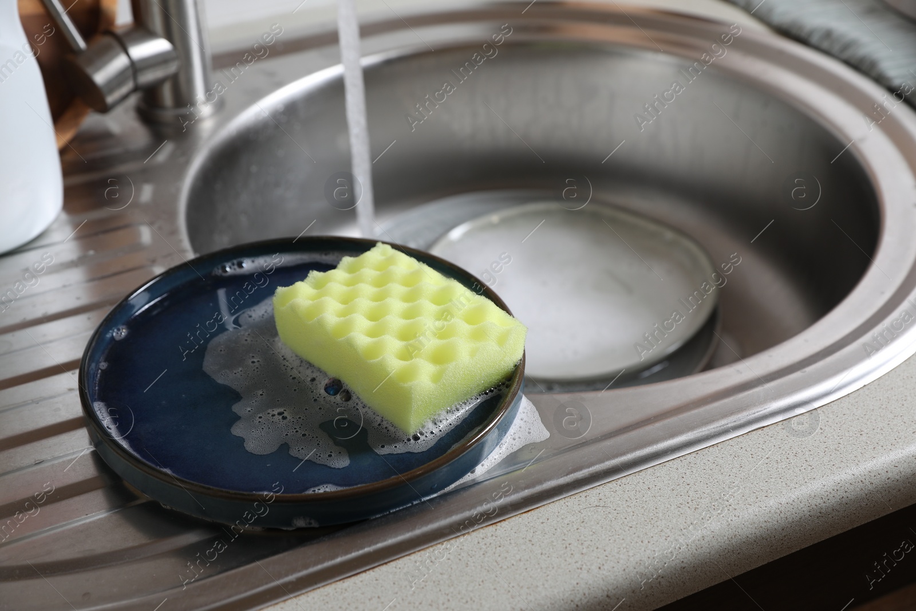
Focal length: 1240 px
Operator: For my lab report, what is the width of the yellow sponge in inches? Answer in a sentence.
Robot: I'd say 2.6 in.
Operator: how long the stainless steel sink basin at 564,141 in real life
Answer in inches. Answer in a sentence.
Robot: I make the stainless steel sink basin at 564,141 about 17.5 in.
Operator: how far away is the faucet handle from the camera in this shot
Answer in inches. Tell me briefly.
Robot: Somewhere near 27.9 in.
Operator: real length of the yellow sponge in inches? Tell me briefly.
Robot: Roughly 4.2 in at its longest.
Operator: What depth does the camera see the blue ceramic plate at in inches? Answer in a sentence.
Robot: I'd say 21.0 in.
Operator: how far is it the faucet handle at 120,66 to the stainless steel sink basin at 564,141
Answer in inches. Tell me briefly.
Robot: Around 13.2 in, point to point.
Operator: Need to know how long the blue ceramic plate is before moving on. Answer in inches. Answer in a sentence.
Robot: That's around 6.8 in.
